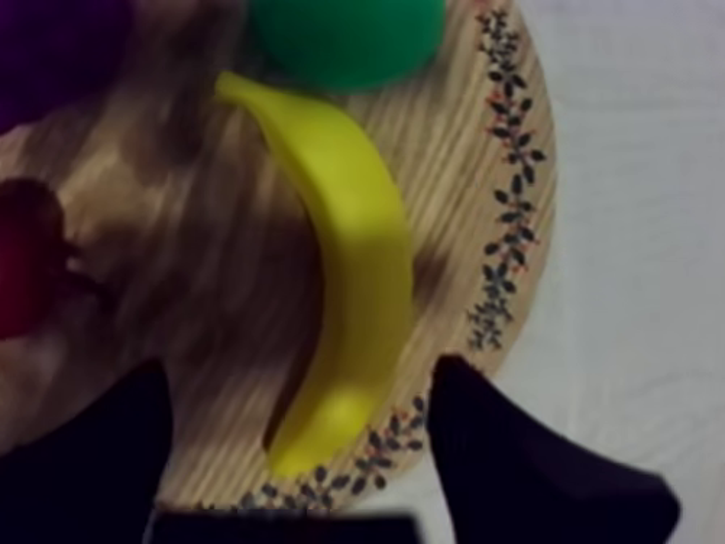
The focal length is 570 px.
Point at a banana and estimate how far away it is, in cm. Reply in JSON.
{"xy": [321, 148], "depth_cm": 18.2}
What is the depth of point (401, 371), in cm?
22.6
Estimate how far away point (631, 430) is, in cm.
29.6
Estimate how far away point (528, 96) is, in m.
0.22
